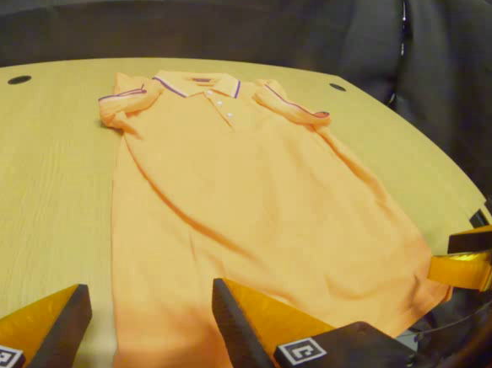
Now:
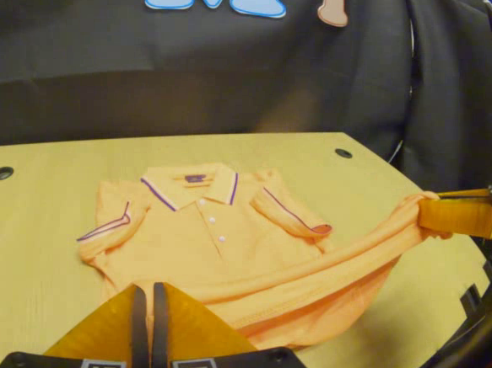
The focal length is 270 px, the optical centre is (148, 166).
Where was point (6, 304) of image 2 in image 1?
[20, 160]
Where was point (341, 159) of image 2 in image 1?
[336, 91]
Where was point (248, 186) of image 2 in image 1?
[250, 88]
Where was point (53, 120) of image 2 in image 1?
[69, 43]
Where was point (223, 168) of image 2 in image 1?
[226, 76]
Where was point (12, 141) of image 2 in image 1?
[27, 62]
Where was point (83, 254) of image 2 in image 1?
[104, 112]
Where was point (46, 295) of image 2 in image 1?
[64, 149]
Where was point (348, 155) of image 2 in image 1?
[343, 89]
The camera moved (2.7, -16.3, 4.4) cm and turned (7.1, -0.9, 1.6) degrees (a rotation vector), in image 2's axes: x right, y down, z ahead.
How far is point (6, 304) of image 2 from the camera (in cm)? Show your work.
Match in image 1: (20, 160)
Lens distortion: too large to triangulate
Depth ≈ 26.3 cm
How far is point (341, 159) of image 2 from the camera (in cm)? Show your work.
Match in image 1: (336, 91)
Lens distortion: too large to triangulate
Depth ≈ 58.6 cm
